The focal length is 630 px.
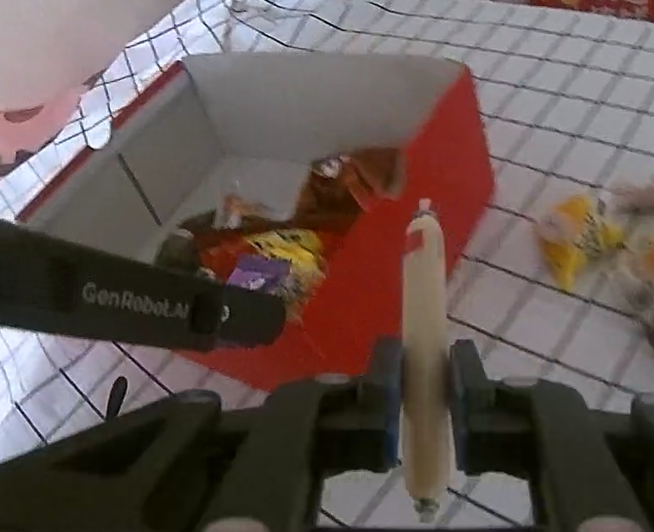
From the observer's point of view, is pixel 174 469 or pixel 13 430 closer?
pixel 174 469

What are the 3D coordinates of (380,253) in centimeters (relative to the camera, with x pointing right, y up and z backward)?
(2.7, 0.7, -32.5)

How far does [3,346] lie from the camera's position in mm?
508

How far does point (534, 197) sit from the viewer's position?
42.3 cm

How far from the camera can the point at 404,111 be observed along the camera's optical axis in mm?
429

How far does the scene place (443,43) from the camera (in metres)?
0.599

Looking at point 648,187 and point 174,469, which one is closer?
point 174,469

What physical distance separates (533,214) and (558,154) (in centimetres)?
6.4

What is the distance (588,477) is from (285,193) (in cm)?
45.9

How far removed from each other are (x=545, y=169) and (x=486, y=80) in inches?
5.46

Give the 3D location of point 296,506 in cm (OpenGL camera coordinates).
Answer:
(-0.4, -2.6, -6.6)

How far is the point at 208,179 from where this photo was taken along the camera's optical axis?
56.3cm

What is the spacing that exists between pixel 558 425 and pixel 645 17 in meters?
1.060

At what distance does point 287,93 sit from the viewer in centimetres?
48.3

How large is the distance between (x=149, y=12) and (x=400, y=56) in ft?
2.088

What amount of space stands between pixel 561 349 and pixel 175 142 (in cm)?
36.3

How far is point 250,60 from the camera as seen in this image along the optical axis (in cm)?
48.3

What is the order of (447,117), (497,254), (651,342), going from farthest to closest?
(497,254) > (447,117) > (651,342)

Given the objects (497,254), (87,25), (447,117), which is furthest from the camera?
(87,25)

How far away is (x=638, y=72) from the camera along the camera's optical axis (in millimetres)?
474

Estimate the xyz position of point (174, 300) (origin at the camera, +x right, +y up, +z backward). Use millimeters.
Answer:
(-36, -8, -149)

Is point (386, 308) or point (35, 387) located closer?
point (386, 308)

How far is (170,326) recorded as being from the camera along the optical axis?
15.0 centimetres
